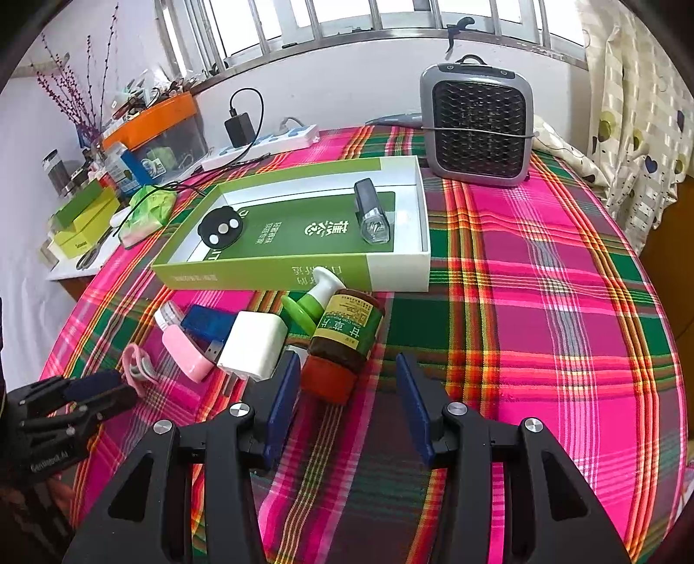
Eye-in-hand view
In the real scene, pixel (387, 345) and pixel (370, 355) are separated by 1.2cm, point to point.
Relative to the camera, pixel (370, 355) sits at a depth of 14.9cm.
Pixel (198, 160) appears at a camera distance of 61.8cm.
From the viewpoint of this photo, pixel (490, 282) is 16.4cm away.
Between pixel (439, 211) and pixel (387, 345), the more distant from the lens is pixel (439, 211).
